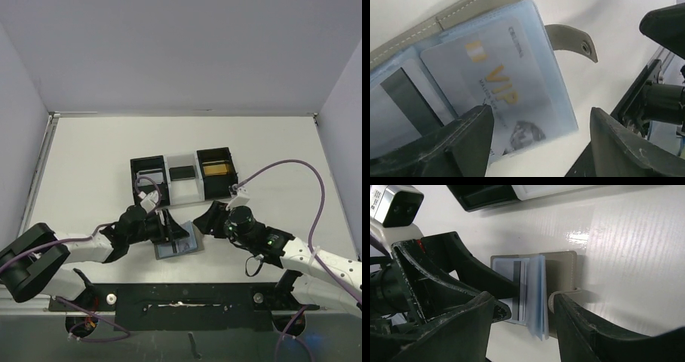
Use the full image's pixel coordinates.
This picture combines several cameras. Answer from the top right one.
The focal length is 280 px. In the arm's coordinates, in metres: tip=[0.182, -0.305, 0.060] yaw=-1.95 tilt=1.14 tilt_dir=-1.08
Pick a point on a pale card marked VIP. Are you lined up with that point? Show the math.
Pale card marked VIP: pixel (496, 88)
Where the gripper would land, going straight down: (507, 104)
Offset right in the picture ≈ -0.005 m
Offset up in the picture ≈ 0.010 m
Picture right, in the arm's axes = (cos(yaw), sin(yaw)) = (cos(-1.95), sin(-1.95)) = (-0.370, -0.929)
Picture up, in the arm's axes = (-sin(yaw), cos(yaw)) = (0.929, -0.370)
Move = offset right × picture right + offset up × picture up = -0.005 × (-0.370, -0.929) + 0.010 × (0.929, -0.370) = (0.011, 0.001) m
Target = tip + move = (0.182, -0.305) + (0.011, 0.001) = (0.193, -0.304) m
Length of the move = √(0.011² + 0.001²) = 0.011 m
Lined up (within 0.02 m)? 0.011 < 0.02, so yes
